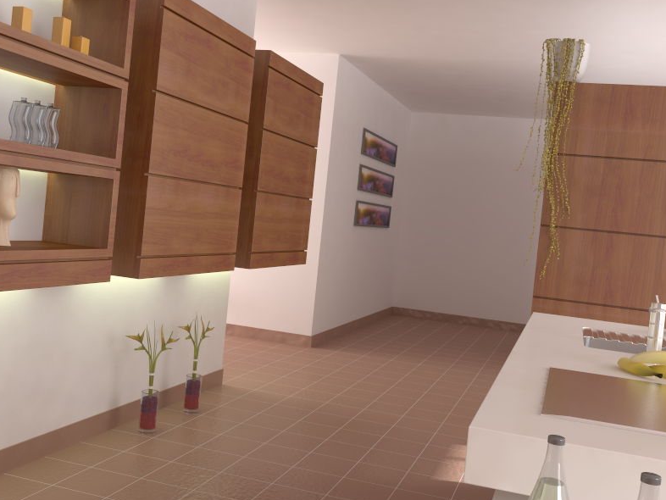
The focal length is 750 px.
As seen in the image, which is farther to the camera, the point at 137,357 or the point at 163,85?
the point at 137,357

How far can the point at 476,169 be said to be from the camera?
893 cm

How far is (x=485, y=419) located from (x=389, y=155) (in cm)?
707

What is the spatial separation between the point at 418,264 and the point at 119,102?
6638 millimetres

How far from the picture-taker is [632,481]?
1.22 metres

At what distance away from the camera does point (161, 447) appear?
3.48 metres

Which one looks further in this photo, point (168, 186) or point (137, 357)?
point (137, 357)

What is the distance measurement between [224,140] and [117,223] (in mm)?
793

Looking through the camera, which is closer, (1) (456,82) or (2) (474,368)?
(2) (474,368)

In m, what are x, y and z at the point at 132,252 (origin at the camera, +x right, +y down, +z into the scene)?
(-0.82, 0.01, 3.09)

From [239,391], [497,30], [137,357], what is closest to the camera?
[137,357]

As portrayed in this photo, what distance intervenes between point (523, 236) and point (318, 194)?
3.38 metres

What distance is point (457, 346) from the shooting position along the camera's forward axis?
729cm

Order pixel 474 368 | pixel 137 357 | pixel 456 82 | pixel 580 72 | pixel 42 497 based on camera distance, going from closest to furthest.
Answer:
pixel 42 497
pixel 137 357
pixel 580 72
pixel 474 368
pixel 456 82

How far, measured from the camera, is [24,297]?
2.99m

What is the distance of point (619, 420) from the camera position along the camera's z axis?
1424 mm

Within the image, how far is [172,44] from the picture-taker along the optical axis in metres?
3.13

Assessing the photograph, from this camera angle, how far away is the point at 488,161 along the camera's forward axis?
29.2ft

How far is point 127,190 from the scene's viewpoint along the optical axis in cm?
310

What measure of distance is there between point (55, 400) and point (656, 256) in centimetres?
307

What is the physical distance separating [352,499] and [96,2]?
7.19 ft

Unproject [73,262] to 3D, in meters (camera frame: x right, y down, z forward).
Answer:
(-0.92, 0.04, 2.67)

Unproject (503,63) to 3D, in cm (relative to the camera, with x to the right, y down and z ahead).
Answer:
(138, -151, 605)
